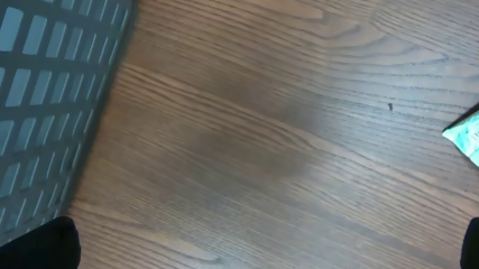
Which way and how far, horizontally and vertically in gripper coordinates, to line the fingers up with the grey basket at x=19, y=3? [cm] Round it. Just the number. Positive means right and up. (-15, 3)
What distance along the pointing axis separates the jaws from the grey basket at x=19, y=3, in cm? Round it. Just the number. 15
